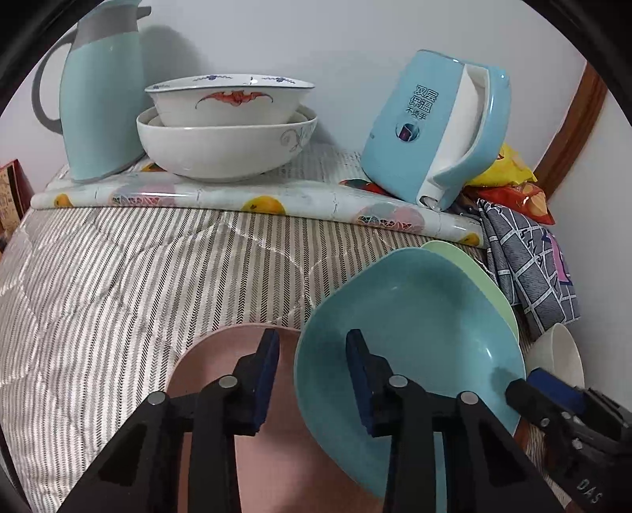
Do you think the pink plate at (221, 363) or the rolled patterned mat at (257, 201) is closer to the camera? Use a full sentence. Between the pink plate at (221, 363) and the rolled patterned mat at (257, 201), the one more in the foreground is the pink plate.
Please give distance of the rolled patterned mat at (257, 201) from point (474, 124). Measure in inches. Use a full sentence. The rolled patterned mat at (257, 201) and point (474, 124) sit about 8.7 inches from each other.
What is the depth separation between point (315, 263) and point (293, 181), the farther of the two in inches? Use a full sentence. Behind point (315, 263), at a greater camera distance, sits point (293, 181), by 1.4 inches.
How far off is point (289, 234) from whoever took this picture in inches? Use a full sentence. In this image, the depth of point (289, 234) is roughly 8.3 inches.
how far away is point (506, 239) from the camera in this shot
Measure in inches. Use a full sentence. Point (506, 239) is at a depth of 8.6 inches.
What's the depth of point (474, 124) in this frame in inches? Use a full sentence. From where the picture was taken, point (474, 124) is about 6.3 inches away.
